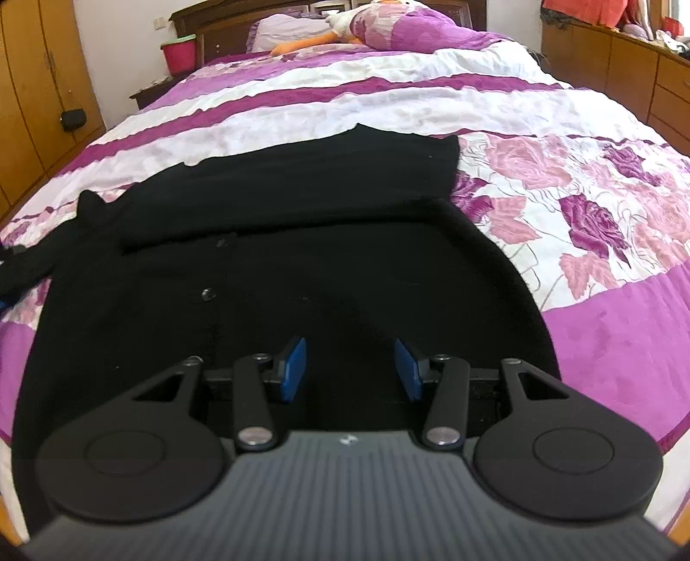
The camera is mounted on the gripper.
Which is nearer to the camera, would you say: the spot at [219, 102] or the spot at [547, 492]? spot at [547, 492]
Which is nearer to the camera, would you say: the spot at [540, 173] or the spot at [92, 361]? spot at [92, 361]
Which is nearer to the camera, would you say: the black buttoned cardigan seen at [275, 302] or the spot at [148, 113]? black buttoned cardigan seen at [275, 302]
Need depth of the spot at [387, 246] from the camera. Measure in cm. 24.1
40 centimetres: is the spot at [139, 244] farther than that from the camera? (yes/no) No.
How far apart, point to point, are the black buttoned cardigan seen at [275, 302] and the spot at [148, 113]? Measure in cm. 110.6
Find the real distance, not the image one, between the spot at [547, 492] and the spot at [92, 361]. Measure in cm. 28.5
